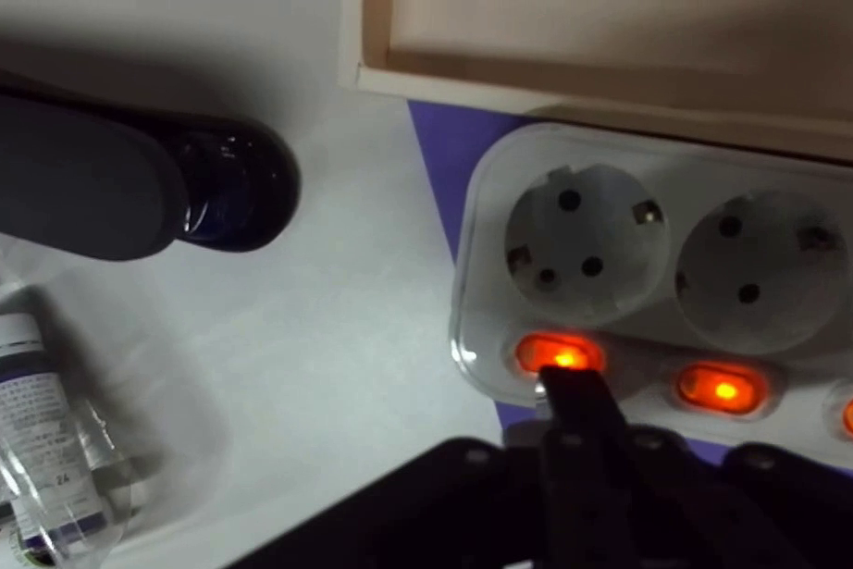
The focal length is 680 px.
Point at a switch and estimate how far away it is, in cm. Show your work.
Pixel: (723, 389)
Edges: (675, 381), (768, 394)
Size in the image = √((768 − 675)² + (394 − 381)²) = 94 px
Real size ≈ 2.3 cm
Depth = focal length × real size / size in the image = 680 × 2.3 / 94 = 16.6 cm
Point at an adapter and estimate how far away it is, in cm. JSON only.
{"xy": [780, 269], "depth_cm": 17.9}
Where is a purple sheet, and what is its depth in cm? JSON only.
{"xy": [447, 149], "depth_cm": 20.3}
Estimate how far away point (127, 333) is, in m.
0.237
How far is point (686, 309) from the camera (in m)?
0.174
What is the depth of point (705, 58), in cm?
18.2
